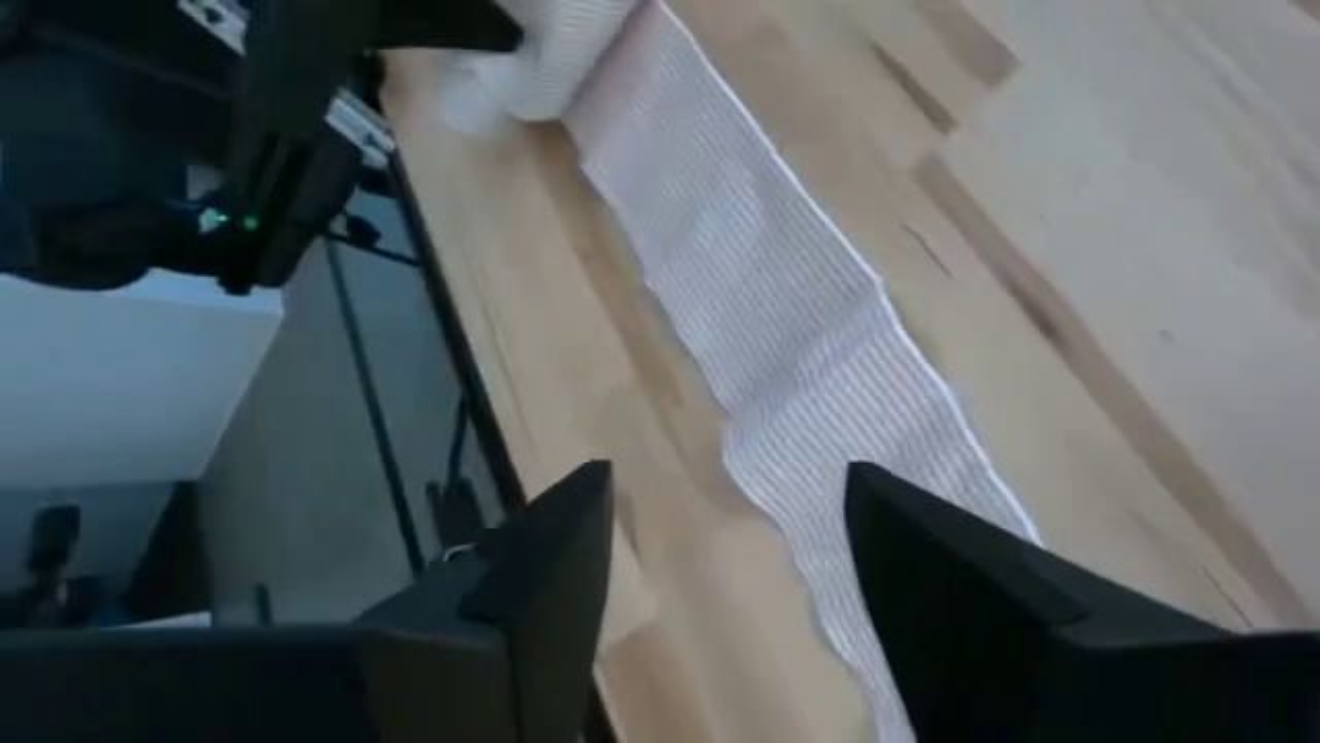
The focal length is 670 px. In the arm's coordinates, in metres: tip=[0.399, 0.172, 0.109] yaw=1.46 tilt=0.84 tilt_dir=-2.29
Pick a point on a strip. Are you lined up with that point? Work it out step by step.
Strip: pixel (784, 333)
Going straight down, the gripper lands at: (975, 464)
Offset right in the image ~ -0.064 m
Offset up in the image ~ 0.044 m
Image right, in the arm's axes = (cos(yaw), sin(yaw)) = (cos(1.46), sin(1.46)) = (0.111, 0.994)
Image up, in the arm's axes = (-sin(yaw), cos(yaw)) = (-0.994, 0.111)
Move = offset right * image right + offset up * image up = -0.064 * (0.111, 0.994) + 0.044 * (-0.994, 0.111) = (-0.051, -0.059) m
Target = tip + move = (0.399, 0.172) + (-0.051, -0.059) = (0.348, 0.113) m
Distance to move = sqrt((-0.051)**2 + (-0.059)**2) = 0.078 m
Lined up (within 0.02 m)? 0.078 >= 0.02, so no
